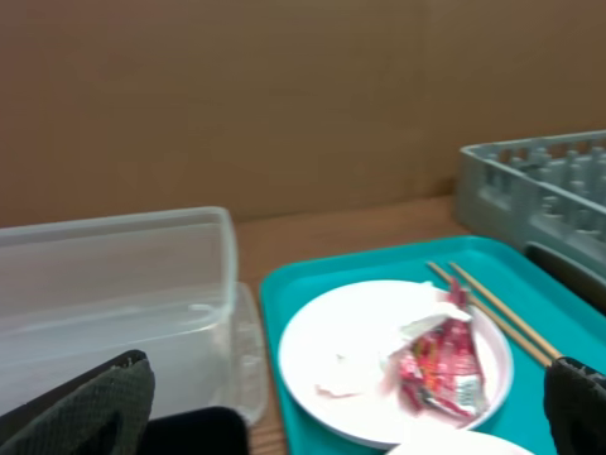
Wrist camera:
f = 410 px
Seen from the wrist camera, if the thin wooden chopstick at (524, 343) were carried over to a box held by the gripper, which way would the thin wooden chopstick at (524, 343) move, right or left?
left
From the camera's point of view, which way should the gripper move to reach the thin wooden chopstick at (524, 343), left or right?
right
